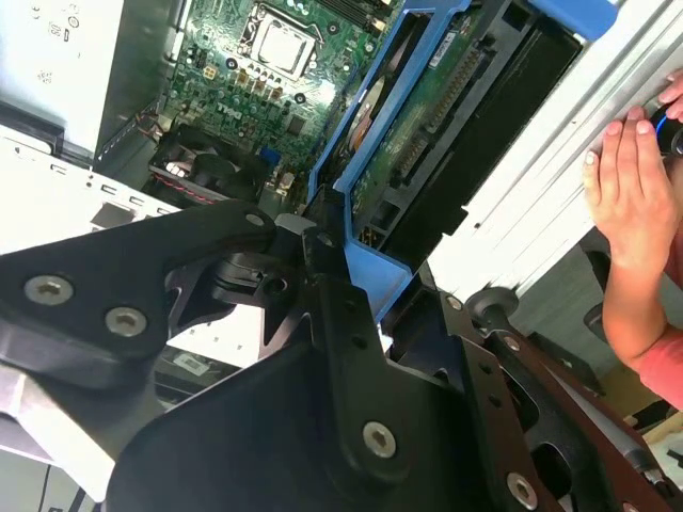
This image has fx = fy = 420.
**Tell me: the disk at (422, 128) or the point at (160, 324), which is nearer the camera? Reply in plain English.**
Between the disk at (422, 128) and the point at (160, 324), the one that comes first in depth is the point at (160, 324).

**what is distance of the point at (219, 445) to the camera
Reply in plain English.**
The point at (219, 445) has a depth from the camera of 2.4 inches.

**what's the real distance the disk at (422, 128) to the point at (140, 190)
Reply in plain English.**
The actual distance between the disk at (422, 128) and the point at (140, 190) is close to 11.1 inches.

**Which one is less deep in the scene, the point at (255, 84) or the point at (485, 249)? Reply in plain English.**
Of the point at (255, 84) and the point at (485, 249), the one in front from the camera's view is the point at (255, 84).

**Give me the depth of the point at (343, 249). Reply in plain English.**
Looking through the camera, the point at (343, 249) is about 4.7 inches away.

